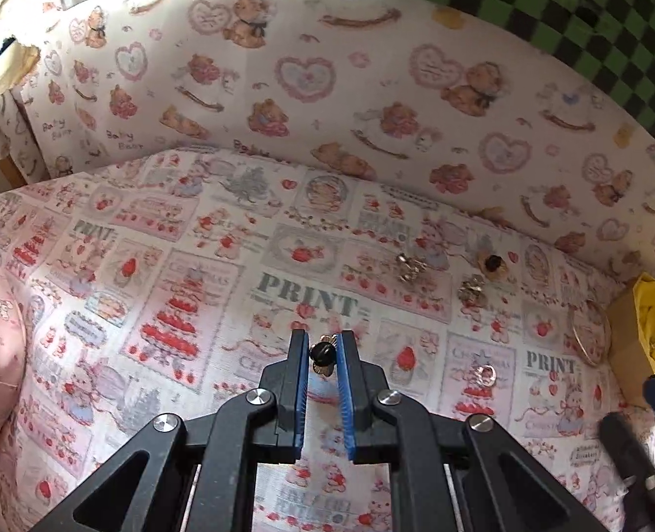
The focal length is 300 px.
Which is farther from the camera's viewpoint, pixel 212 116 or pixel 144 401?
pixel 212 116

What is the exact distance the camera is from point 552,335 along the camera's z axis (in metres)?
0.168

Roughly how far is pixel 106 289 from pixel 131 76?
15.5cm

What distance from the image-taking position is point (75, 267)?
159 millimetres

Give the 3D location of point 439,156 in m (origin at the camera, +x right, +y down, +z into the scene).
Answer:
(0.073, -0.070, 0.176)

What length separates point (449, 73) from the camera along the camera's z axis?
4.94 inches

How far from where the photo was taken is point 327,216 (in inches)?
7.45

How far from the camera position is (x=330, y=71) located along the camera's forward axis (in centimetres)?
14.4

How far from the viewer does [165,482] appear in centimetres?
4.4

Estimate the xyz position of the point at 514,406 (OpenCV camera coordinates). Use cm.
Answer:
(11.3, 8.5, 14.3)

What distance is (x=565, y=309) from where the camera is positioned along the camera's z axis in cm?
18.0

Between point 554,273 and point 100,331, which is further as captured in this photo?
point 554,273

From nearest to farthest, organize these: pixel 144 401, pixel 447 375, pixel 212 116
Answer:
pixel 144 401 < pixel 447 375 < pixel 212 116

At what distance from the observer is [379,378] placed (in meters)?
0.090

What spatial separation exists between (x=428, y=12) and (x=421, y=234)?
0.449 feet

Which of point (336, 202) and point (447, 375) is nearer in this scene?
point (447, 375)

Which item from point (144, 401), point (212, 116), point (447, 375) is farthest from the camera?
point (212, 116)

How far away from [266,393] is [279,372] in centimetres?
1.5

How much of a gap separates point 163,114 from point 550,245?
33.6 cm

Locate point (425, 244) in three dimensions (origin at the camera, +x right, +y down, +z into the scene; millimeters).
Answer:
(64, -14, 189)

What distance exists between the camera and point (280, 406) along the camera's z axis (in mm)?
73

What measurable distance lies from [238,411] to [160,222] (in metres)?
0.158

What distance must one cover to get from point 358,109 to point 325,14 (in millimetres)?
62
